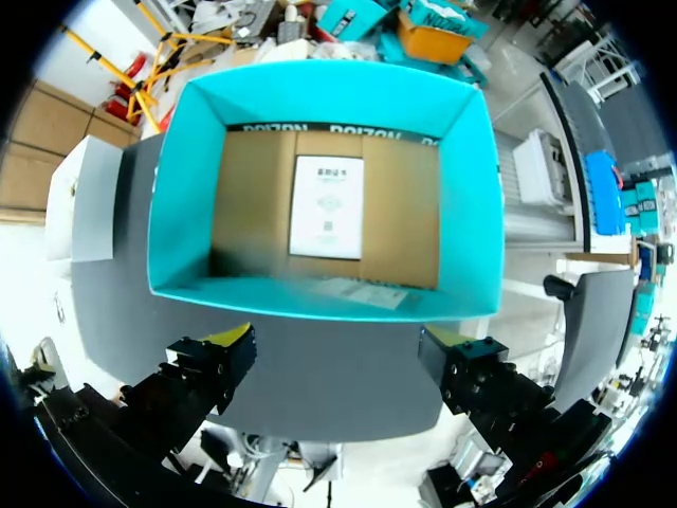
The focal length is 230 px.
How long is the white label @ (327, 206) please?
It measures roughly 16.5 cm.

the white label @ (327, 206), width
That'd be about 11.3 cm.

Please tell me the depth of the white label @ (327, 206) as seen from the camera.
34.5 cm or so.

